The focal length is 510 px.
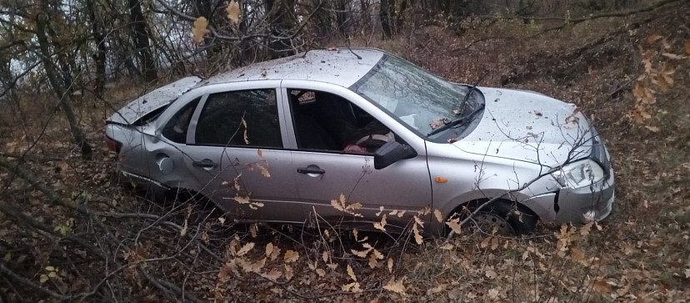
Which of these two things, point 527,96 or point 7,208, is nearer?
point 7,208

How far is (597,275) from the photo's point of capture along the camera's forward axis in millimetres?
3146

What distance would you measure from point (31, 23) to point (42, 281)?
297 cm

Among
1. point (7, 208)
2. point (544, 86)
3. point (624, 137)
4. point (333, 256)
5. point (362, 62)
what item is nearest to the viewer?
point (7, 208)

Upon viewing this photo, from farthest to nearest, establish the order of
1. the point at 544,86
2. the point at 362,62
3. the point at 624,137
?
the point at 544,86
the point at 624,137
the point at 362,62

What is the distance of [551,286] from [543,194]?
642 mm

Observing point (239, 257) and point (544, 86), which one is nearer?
point (239, 257)

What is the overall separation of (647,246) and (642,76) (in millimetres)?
1189

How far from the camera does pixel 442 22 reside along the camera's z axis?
1265 cm

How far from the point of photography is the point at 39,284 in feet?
11.0

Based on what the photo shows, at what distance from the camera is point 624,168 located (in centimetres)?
482

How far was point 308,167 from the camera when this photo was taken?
13.2ft

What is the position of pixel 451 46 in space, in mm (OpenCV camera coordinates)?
(2244, -2218, 10867)

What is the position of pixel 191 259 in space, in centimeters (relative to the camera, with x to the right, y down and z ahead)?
(-108, 75, 360)

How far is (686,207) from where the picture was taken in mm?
3975

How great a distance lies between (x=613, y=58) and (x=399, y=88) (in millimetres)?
5301

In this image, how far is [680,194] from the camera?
13.8ft

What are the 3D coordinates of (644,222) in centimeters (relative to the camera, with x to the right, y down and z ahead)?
(227, 54, 390)

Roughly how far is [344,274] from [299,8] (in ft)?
23.7

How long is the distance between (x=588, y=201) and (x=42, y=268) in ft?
12.2

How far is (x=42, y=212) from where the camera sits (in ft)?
12.7

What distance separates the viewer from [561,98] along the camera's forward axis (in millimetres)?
7137

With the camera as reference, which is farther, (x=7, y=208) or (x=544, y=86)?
(x=544, y=86)
